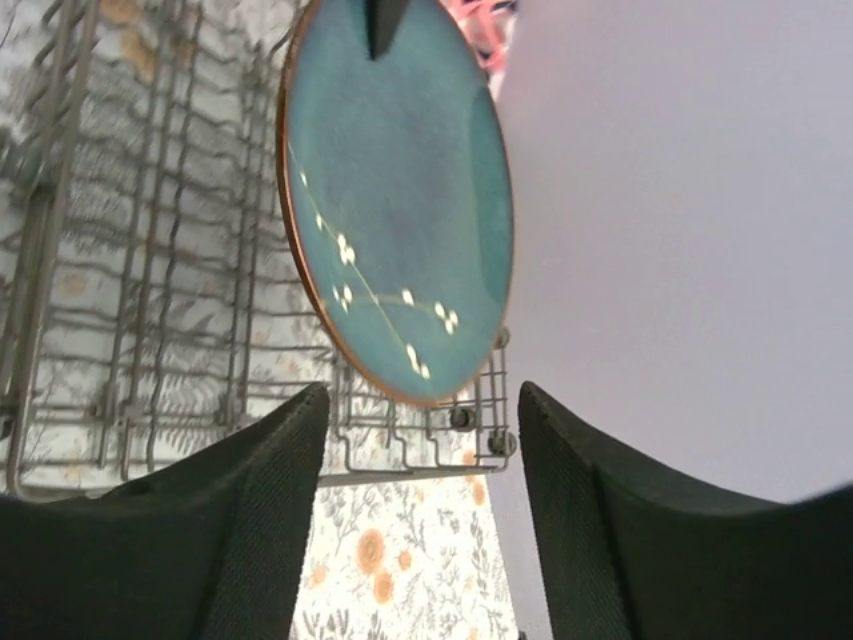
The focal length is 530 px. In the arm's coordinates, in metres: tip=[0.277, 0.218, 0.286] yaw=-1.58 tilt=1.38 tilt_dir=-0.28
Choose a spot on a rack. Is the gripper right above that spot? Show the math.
Rack: pixel (161, 326)
Spot straight below the gripper: (43, 456)
Offset right in the image: about 0.048 m
Offset up in the image: about 0.093 m
Image right, in the arm's axes = (cos(yaw), sin(yaw)) = (cos(-1.58), sin(-1.58)) = (-0.009, -1.000)
Image up, in the arm's axes = (-sin(yaw), cos(yaw)) = (1.000, -0.009)
Move = offset right * image right + offset up * image up = 0.048 * (-0.009, -1.000) + 0.093 * (1.000, -0.009) = (0.093, -0.049) m
Goal = tip + move = (0.277, 0.218) + (0.093, -0.049) = (0.370, 0.169) m
Distance to move = sqrt(0.093^2 + (-0.049)^2) = 0.105 m
Lined up (within 0.02 m)? 0.105 >= 0.02, so no
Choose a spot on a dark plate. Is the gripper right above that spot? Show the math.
Dark plate: pixel (395, 174)
Spot straight below the gripper: (43, 456)
Offset right in the image: about 0.045 m
Offset up in the image: about 0.126 m
Image right, in the arm's axes = (cos(yaw), sin(yaw)) = (cos(-1.58), sin(-1.58)) = (-0.009, -1.000)
Image up, in the arm's axes = (-sin(yaw), cos(yaw)) = (1.000, -0.009)
Move = offset right * image right + offset up * image up = 0.045 * (-0.009, -1.000) + 0.126 * (1.000, -0.009) = (0.126, -0.046) m
Goal = tip + move = (0.277, 0.218) + (0.126, -0.046) = (0.403, 0.172) m
Distance to move = sqrt(0.126^2 + (-0.046)^2) = 0.134 m
Lined up (within 0.02 m)? 0.134 >= 0.02, so no
